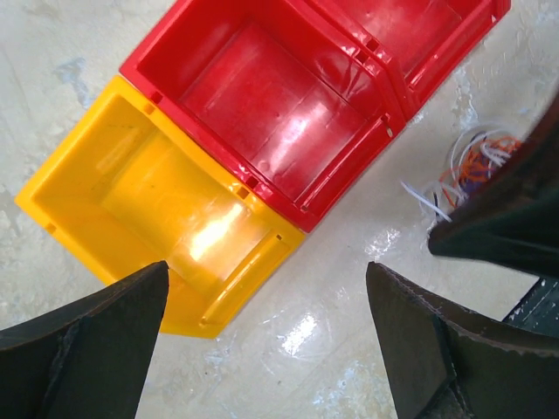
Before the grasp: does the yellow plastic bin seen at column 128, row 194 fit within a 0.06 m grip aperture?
No.
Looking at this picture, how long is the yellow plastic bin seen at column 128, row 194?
0.181 m.
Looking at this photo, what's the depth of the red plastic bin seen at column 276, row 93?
0.306 m.
